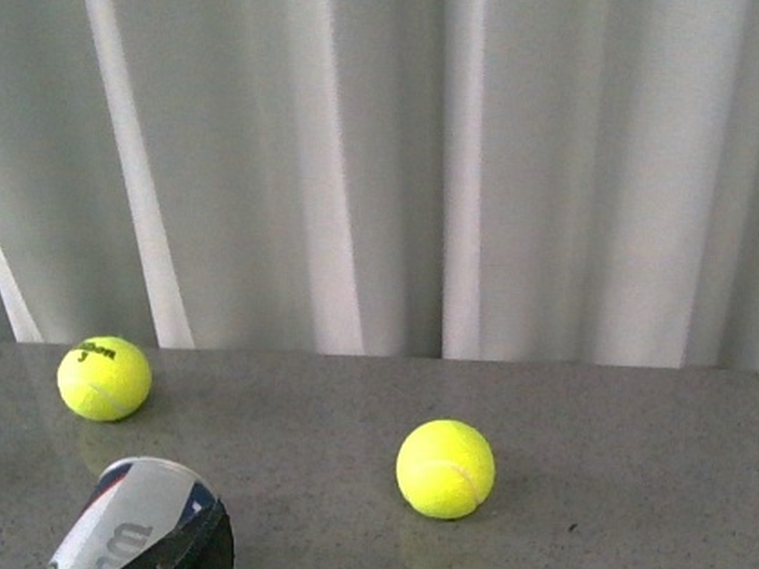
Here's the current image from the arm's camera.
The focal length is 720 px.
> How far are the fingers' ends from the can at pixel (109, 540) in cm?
33.6 centimeters
